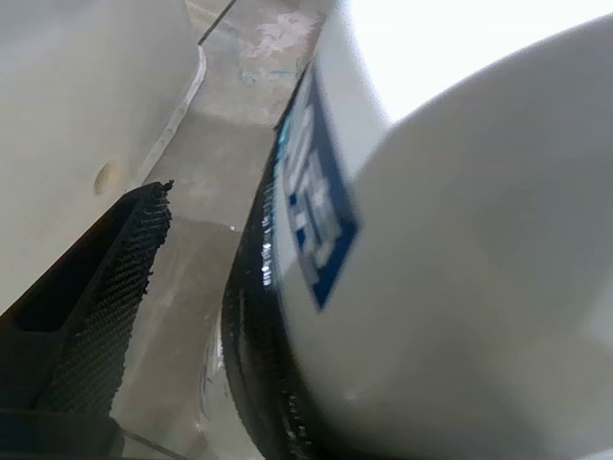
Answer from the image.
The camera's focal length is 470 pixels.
From the lens, pixel (x=172, y=53) is about 259 millimetres away.
In the depth comparison of pixel (x=225, y=137) and pixel (x=202, y=386), the closer one is pixel (x=202, y=386).
Of pixel (x=77, y=34) and pixel (x=258, y=99), the camera is farther from pixel (x=258, y=99).
